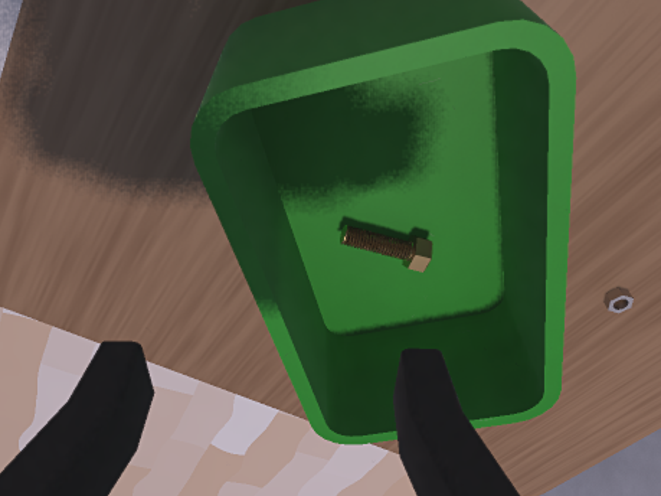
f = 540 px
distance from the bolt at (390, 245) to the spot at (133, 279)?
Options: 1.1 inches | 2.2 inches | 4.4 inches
4.4 inches
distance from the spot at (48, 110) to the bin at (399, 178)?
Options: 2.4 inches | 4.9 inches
4.9 inches
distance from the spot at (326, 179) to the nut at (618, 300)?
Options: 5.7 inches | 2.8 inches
5.7 inches
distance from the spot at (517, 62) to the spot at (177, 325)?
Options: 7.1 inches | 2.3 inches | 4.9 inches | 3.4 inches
7.1 inches
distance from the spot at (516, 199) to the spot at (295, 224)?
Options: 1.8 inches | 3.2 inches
3.2 inches
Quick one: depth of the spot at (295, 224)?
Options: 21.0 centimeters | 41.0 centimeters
21.0 centimeters
